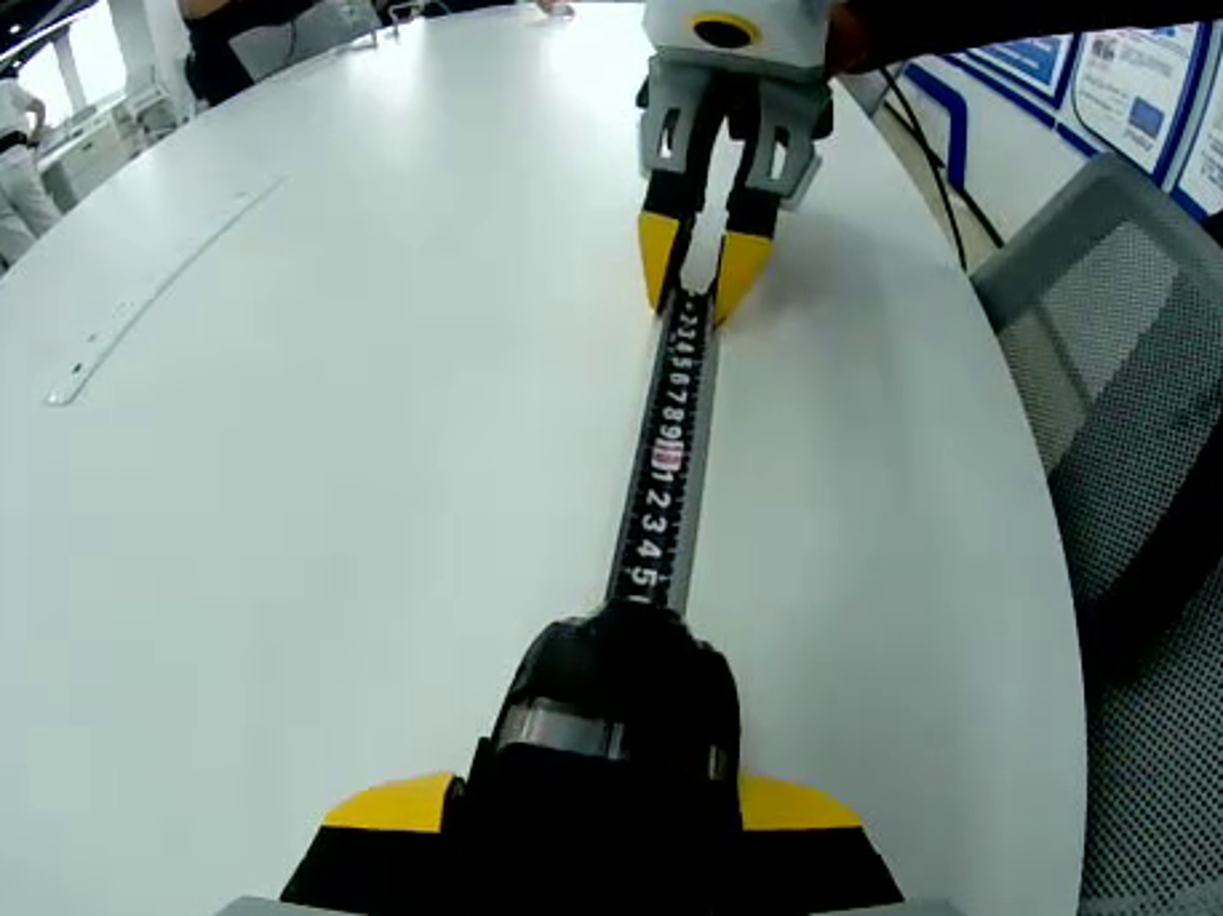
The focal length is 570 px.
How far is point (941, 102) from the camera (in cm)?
203.5
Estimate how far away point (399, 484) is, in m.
0.213
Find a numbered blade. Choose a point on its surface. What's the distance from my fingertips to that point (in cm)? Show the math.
Where the fingertips would meet: pixel (628, 791), depth: about 11.6 cm
Numbered blade: pixel (658, 532), depth: about 19.7 cm
Ahead = object depth - fingertip depth = 19.7 - 11.6 = 8.1 cm
Right of the fingertips: about 1.3 cm
Down from the fingertips: about -5.6 cm
Total distance = sqrt(ahead^2 + right^2 + down^2) = sqrt(8.1^2 + 1.3^2 + (-5.6)^2) = 9.9 cm
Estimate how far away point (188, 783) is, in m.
0.144
